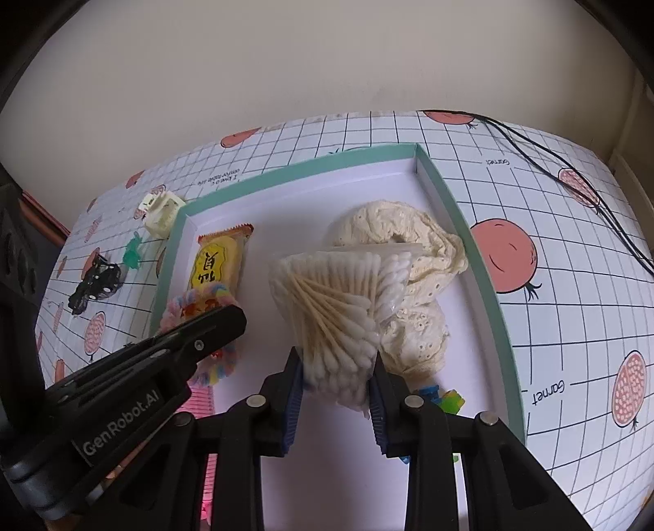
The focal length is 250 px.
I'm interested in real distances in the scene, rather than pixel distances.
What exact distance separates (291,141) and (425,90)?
0.206 m

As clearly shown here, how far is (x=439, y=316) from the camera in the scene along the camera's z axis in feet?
0.385

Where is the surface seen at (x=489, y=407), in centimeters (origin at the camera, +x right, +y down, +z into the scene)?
(9.0, 6.8, 11.1)

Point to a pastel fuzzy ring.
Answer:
(213,367)

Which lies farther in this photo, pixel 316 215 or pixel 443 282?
pixel 316 215

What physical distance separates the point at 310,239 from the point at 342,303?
0.092 m

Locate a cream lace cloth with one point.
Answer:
[428,255]

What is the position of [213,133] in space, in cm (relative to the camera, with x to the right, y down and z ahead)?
(-20.9, -27.5, 34.9)

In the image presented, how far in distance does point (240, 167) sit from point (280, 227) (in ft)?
0.438

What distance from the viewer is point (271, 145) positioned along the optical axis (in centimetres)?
26.7

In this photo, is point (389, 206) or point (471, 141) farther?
point (471, 141)

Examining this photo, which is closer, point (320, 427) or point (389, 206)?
point (320, 427)

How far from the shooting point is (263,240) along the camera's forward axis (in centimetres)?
19.5

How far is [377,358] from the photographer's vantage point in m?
0.101

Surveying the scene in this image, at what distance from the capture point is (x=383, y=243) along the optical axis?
133mm

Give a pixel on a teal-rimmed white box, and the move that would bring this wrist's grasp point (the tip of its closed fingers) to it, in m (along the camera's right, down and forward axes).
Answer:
(455, 212), offset (0.078, -0.085, 0.012)

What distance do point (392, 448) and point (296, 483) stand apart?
0.095 meters

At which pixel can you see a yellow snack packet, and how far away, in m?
(216, 266), 0.163 m

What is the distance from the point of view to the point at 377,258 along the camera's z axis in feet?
0.370

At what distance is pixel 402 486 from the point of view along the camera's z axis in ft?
0.344

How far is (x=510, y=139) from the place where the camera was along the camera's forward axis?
7.18 inches

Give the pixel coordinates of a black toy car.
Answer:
(96, 286)
